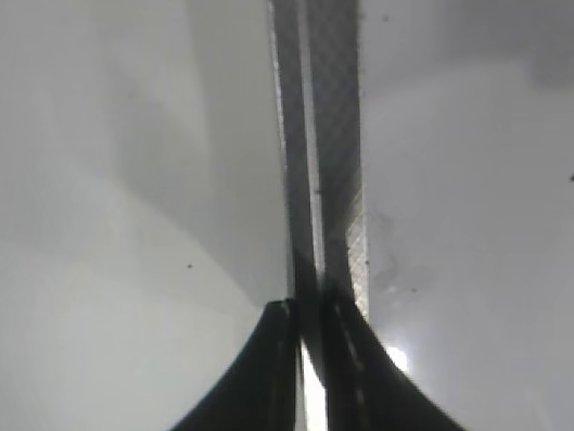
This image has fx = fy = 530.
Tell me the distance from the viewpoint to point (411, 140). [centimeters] 11.0 centimeters
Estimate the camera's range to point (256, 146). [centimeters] 11.0 centimeters
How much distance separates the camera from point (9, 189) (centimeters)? 11.3 centimeters
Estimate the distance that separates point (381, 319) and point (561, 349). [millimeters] 47 millimeters
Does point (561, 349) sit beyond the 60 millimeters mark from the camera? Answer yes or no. yes
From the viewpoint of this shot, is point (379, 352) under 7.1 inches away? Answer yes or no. yes
